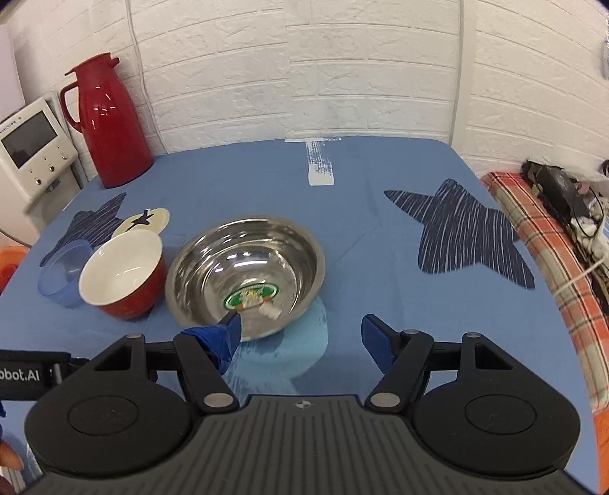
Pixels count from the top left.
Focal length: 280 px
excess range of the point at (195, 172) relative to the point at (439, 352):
419 millimeters.
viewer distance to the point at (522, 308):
232 millimeters.
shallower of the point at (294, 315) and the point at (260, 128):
The point at (294, 315).
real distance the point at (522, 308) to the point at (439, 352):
242 millimeters.
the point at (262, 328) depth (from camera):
209 millimeters.
